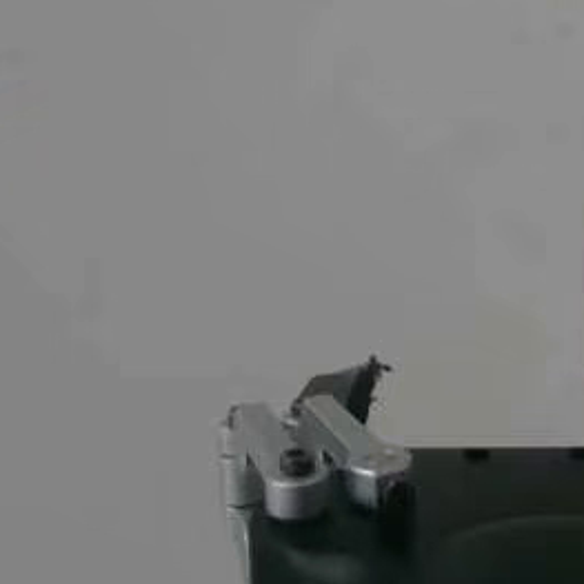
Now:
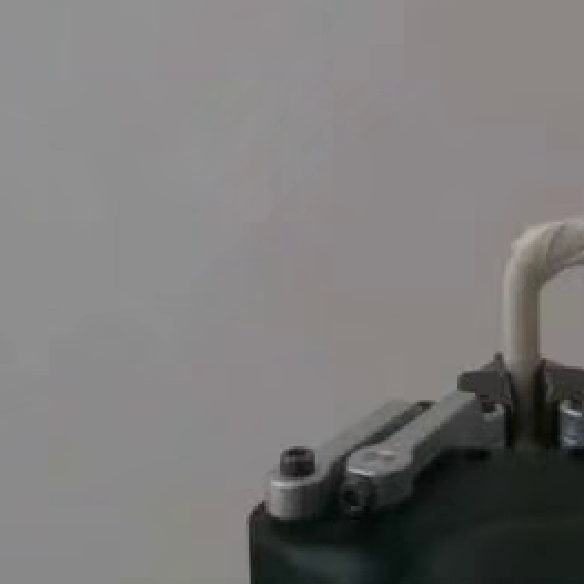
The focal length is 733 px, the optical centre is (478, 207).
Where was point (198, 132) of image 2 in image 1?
out of view
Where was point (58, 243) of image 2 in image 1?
out of view
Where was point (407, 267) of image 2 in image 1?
out of view
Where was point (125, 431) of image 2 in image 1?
out of view
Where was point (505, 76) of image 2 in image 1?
out of view
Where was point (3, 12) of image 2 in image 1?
out of view
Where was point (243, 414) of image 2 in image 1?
out of view
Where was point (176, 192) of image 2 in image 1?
out of view
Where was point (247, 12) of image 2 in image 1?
out of view
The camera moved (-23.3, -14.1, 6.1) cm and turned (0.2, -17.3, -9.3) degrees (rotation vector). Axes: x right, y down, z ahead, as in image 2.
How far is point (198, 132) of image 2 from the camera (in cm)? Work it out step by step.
Same point in image 1: out of view, so can't triangulate
Depth: about 58.2 cm
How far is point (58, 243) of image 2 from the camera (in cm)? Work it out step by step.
Same point in image 1: out of view, so can't triangulate
Depth: about 60.7 cm
